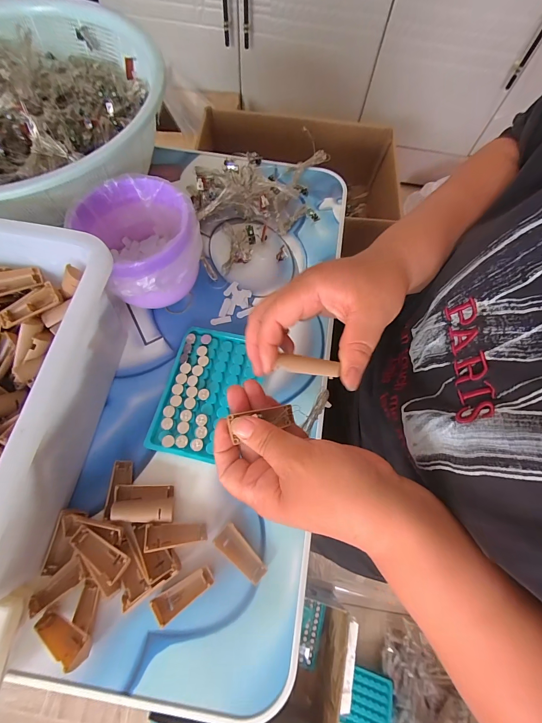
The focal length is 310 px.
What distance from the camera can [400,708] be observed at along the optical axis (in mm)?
579

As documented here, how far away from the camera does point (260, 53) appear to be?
0.89 m

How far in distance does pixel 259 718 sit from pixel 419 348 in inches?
11.88

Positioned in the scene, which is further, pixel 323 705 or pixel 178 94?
pixel 178 94

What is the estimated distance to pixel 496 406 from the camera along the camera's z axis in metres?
0.18

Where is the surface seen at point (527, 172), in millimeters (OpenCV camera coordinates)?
(171, -126, 212)

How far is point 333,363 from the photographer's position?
21.3cm

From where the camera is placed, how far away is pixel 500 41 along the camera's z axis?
31.93 inches

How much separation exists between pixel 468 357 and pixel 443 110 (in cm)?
115.5

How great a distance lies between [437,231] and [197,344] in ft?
0.79

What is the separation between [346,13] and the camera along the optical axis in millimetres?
853

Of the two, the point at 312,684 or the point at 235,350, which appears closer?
the point at 235,350

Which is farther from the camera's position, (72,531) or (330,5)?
(330,5)

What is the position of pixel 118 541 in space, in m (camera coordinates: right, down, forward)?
(-0.126, 0.148, 0.254)

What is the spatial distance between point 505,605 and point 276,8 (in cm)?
124.0

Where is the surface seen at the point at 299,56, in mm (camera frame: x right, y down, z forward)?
(82, -875, 915)

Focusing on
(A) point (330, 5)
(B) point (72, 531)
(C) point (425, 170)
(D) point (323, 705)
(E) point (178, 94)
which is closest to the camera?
(B) point (72, 531)

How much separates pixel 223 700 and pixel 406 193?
1.42 m

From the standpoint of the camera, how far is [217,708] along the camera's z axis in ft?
0.74

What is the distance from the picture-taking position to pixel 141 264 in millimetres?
268

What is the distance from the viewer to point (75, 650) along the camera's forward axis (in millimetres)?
223

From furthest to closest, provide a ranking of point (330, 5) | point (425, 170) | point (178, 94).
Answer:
point (425, 170) > point (178, 94) > point (330, 5)

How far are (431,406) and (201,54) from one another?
45.79 inches
